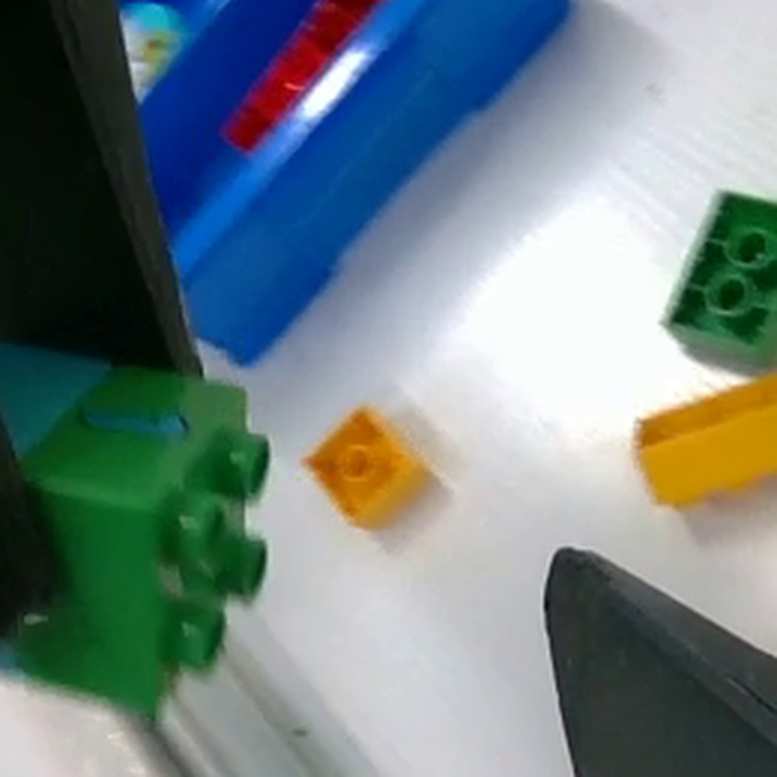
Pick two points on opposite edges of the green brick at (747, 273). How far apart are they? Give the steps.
True size ~ 5.1 cm
Opposite edges: (714, 355), (776, 203)
Size in pixels = sqrt((776 - 714)**2 + (355 - 203)**2) = 164 px
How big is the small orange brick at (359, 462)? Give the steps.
True size ~ 3.6 cm
Opposite edges: (333, 436), (404, 508)
Size in pixels = sqrt((404 - 333)**2 + (508 - 436)**2) = 101 px
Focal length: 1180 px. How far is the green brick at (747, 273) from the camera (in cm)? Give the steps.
Depth = focal length * true size / size in pixels = 1180 * 5.1 / 164 = 36.7 cm
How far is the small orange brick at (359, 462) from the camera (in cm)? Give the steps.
Depth = focal length * true size / size in pixels = 1180 * 3.6 / 101 = 42.1 cm
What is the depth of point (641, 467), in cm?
35.4
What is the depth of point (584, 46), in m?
0.43
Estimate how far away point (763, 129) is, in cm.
38.9
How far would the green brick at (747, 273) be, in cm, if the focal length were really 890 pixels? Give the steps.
Depth = focal length * true size / size in pixels = 890 * 5.1 / 164 = 27.7 cm
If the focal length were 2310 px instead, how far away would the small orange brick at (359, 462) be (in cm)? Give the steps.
Depth = focal length * true size / size in pixels = 2310 * 3.6 / 101 = 82.3 cm
